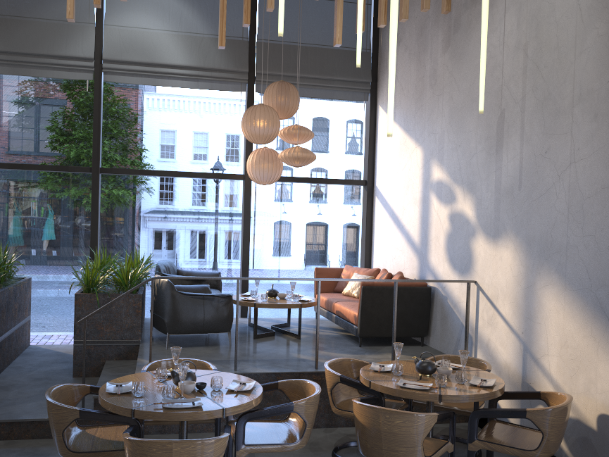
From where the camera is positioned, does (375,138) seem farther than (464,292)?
Yes

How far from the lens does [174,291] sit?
21.4 ft

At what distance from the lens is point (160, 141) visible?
25.2 m

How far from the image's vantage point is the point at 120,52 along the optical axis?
838 centimetres

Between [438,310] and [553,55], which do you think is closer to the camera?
[553,55]

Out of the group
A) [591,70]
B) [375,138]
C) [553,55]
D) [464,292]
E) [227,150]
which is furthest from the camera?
[227,150]

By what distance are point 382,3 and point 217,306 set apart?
11.7ft

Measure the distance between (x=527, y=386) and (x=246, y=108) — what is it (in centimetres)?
546

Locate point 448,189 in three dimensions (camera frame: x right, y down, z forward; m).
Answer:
(1.57, -0.42, 6.87)

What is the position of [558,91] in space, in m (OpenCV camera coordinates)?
(2.02, -1.09, 5.02)

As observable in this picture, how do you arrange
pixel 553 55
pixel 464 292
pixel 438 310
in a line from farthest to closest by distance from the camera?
pixel 438 310
pixel 464 292
pixel 553 55

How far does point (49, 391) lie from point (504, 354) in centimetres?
383

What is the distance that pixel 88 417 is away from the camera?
3.82 m

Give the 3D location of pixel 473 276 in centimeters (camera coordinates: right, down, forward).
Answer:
(168, 48, 625)

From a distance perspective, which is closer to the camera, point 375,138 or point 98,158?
point 98,158

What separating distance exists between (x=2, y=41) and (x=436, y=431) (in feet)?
23.2

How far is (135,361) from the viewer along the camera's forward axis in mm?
6675

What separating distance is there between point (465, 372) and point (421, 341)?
100.0 inches

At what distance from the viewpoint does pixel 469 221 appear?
638 cm

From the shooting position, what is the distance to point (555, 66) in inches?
200

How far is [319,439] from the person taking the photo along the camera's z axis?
18.1 ft

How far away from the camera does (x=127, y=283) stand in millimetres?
6845

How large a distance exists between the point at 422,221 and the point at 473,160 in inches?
52.7
